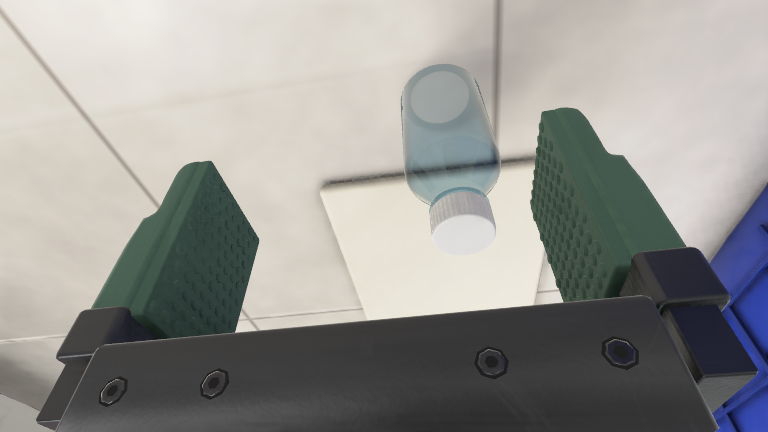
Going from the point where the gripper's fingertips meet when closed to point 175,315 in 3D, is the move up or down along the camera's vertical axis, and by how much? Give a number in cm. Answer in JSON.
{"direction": "down", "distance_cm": 3.4}

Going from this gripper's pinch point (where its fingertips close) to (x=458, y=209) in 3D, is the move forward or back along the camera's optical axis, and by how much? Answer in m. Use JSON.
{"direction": "forward", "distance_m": 0.067}

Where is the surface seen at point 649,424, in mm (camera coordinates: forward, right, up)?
(52, 33, -26)

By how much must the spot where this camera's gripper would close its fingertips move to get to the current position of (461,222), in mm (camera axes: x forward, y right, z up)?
(67, 38, -13)

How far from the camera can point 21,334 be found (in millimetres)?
548

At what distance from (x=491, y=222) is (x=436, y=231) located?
2.7cm

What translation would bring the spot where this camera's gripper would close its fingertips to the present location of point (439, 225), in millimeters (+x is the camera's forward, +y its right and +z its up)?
(69, 28, -15)

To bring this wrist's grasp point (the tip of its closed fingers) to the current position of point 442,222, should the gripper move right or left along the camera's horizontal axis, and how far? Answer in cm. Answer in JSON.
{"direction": "right", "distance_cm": 2.9}

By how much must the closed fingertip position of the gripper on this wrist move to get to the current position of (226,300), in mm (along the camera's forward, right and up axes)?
(-10, -45, -35)

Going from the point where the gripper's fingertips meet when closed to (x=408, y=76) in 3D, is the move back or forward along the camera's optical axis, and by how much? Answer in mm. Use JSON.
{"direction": "forward", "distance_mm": 152}

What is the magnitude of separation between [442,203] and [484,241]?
0.029m

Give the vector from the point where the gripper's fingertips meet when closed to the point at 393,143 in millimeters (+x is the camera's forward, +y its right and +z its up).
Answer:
(193, 9, 47)

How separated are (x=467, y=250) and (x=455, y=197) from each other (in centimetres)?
3.0

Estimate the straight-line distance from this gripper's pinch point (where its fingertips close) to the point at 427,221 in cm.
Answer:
24.4

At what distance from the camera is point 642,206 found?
8.3 centimetres

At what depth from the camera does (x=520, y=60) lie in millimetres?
275

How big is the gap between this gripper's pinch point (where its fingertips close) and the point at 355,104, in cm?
18.3

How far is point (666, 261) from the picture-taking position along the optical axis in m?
0.072

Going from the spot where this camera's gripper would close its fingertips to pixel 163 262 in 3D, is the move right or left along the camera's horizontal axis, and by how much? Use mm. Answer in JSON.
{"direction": "left", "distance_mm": 50}

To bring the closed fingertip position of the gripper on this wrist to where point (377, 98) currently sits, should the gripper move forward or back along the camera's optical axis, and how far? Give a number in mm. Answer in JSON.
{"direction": "forward", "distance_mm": 164}
